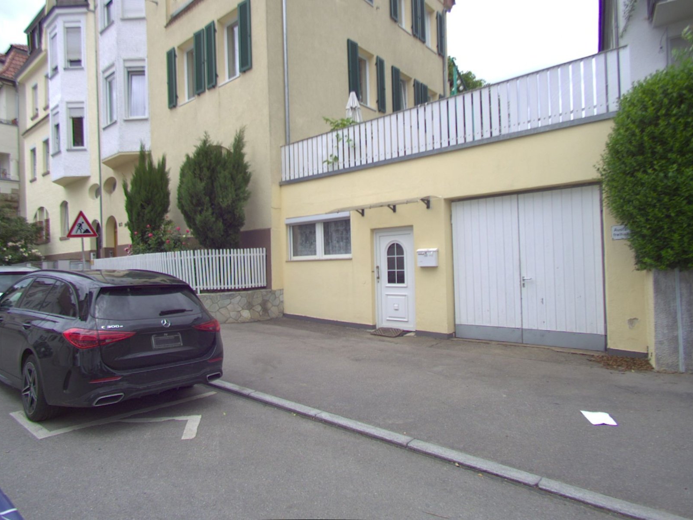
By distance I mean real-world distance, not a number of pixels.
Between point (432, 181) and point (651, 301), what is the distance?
3653 millimetres

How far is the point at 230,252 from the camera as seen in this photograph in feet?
31.5

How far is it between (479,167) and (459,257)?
1545mm

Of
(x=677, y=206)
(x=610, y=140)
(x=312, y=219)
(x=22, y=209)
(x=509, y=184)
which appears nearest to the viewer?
(x=677, y=206)

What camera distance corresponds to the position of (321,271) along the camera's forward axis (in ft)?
31.5

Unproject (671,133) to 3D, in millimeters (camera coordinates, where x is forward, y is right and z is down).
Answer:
(5170, 3668, -1392)

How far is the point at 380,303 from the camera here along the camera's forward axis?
882 cm

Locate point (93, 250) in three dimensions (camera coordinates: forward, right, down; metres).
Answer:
(17.07, -10.40, -0.38)

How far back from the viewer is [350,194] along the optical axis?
29.8 ft

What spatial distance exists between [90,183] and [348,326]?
1372 cm

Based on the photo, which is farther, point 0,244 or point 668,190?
point 0,244

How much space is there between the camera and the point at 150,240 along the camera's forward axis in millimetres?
11346

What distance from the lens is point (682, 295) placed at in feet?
17.3

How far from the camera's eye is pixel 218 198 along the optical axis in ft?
30.9

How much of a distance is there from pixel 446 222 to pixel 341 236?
2594 millimetres

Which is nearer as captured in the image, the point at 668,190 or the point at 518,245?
the point at 668,190

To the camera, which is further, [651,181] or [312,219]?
[312,219]

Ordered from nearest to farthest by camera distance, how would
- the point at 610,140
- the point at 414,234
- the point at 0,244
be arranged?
the point at 610,140
the point at 414,234
the point at 0,244

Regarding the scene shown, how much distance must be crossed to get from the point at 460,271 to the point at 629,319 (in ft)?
8.33

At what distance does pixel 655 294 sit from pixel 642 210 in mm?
1147

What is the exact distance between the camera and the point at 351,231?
9.11m

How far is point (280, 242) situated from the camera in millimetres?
10352

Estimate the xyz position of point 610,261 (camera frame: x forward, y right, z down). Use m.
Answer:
(6.53, 3.79, 0.02)
